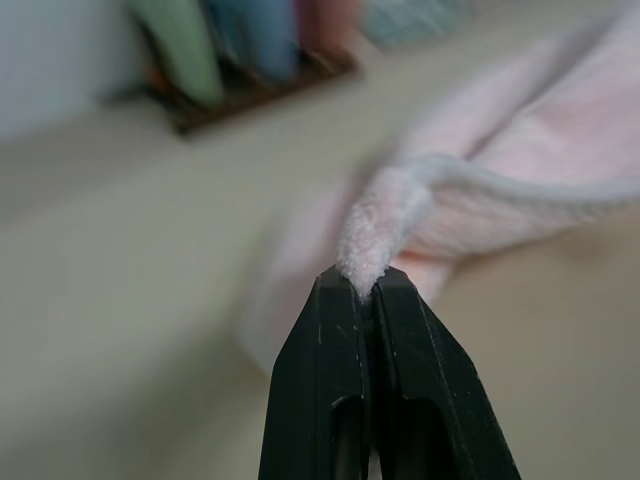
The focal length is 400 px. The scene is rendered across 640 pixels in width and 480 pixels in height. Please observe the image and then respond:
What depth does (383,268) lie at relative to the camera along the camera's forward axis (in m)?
0.083

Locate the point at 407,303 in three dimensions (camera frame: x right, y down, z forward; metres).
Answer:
(0.016, 0.012, 0.074)

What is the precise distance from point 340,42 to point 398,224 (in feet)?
1.226

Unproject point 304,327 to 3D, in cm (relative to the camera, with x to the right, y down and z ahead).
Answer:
(-0.3, 1.5, 7.0)

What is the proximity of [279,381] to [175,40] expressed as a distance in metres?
0.348

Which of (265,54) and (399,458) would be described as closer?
(399,458)

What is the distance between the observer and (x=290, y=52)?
0.385 meters

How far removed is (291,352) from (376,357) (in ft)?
0.051

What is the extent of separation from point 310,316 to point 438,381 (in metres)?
0.024

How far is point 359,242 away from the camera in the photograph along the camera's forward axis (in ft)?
0.277

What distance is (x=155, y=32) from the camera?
33.2 centimetres

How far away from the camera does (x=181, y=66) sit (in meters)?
0.347

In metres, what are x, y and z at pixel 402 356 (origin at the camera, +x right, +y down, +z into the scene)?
(0.013, 0.019, 0.065)

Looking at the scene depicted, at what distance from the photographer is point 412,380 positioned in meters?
0.061

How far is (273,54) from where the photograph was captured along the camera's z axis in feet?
1.241

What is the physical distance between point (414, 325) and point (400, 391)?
13 mm

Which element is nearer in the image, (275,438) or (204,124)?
(275,438)

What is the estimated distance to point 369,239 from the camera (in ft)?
0.279

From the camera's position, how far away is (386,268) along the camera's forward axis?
3.33 inches

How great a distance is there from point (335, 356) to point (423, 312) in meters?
0.019
